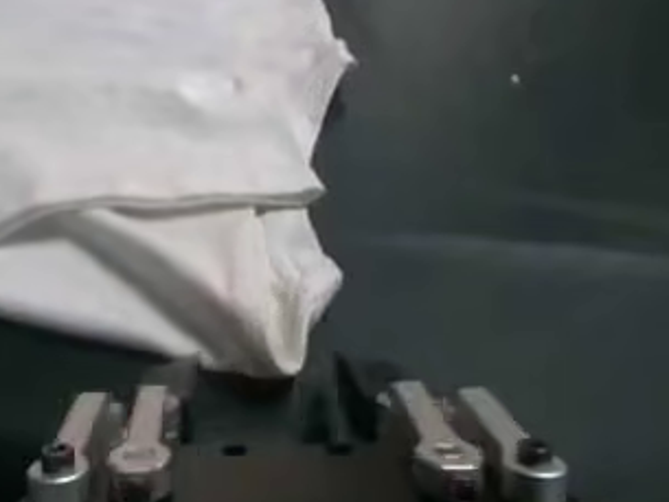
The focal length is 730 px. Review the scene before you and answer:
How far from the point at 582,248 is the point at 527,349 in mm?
67

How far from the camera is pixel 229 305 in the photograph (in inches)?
9.94

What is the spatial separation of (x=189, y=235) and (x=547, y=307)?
0.142m

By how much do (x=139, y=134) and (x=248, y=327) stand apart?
11.9 centimetres

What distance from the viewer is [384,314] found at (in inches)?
10.94

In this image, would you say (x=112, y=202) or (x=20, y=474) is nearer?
(x=20, y=474)

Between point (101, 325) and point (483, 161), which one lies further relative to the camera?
point (483, 161)

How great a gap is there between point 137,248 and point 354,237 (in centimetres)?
9.0

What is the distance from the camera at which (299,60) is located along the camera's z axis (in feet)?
1.273

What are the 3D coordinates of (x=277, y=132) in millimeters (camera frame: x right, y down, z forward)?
(-27, -55, 333)

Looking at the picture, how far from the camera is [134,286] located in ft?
0.857

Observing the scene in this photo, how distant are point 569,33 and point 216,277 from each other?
307mm

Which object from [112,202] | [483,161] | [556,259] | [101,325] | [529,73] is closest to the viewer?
[101,325]

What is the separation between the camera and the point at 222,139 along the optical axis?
12.66 inches

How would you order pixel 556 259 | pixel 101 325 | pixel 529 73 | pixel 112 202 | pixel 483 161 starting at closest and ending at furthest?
1. pixel 101 325
2. pixel 112 202
3. pixel 556 259
4. pixel 483 161
5. pixel 529 73

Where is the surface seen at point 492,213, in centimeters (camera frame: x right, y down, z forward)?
(6.8, -1.7, 32.9)

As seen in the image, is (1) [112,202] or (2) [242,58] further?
(2) [242,58]

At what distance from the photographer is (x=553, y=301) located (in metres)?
0.298

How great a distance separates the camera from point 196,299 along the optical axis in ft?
0.843

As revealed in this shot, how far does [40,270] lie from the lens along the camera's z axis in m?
0.256

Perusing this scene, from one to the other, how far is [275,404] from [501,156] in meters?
0.175

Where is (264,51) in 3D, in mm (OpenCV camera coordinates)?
(-39, -110, 390)

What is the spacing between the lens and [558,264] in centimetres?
31.3
